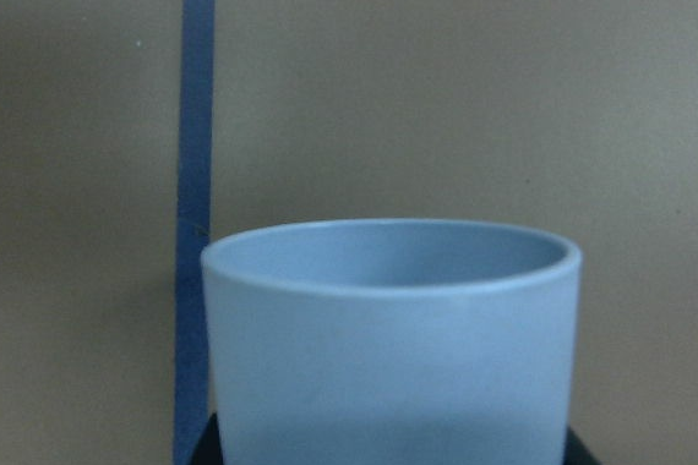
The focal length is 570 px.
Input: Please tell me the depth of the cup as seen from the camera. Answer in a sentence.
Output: The estimated depth of the cup from the camera is 9.5 cm.
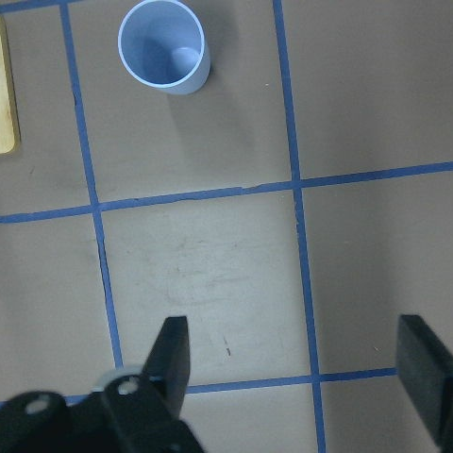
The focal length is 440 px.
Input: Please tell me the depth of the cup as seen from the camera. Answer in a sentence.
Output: The estimated depth of the cup from the camera is 47.8 cm.
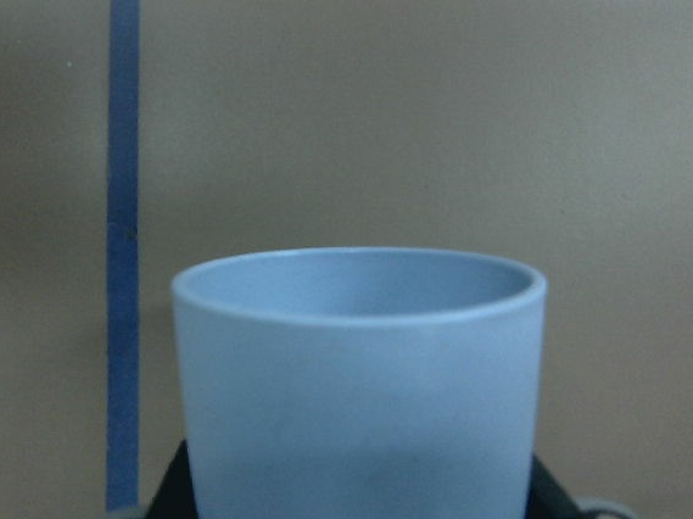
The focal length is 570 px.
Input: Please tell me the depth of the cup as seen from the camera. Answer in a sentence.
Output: The estimated depth of the cup from the camera is 12.2 cm.
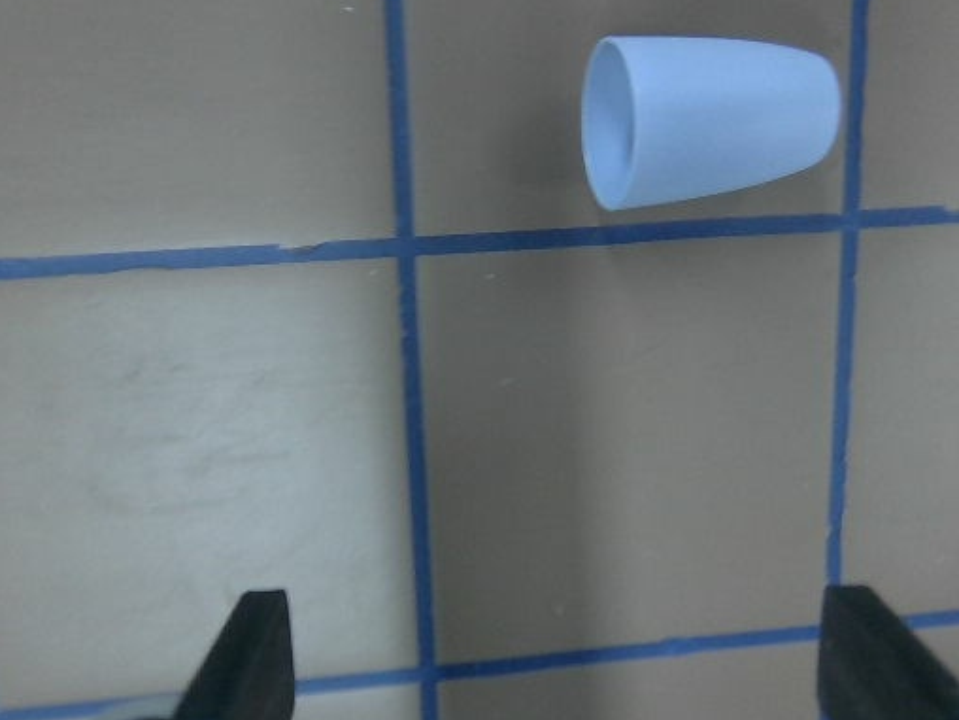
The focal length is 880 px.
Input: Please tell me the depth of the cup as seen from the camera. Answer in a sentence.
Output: The estimated depth of the cup from the camera is 38.6 cm.
